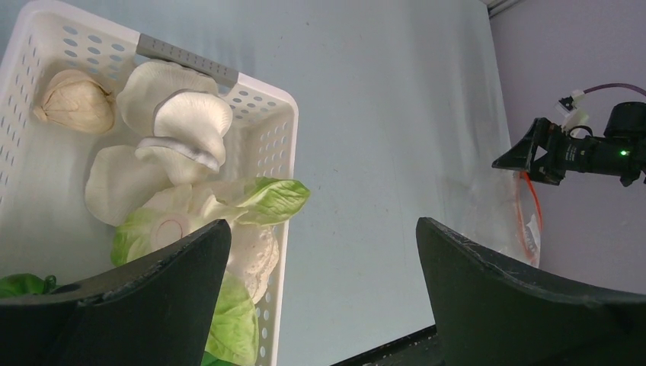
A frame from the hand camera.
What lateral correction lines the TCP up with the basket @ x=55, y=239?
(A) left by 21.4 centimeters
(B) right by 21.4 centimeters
(A)
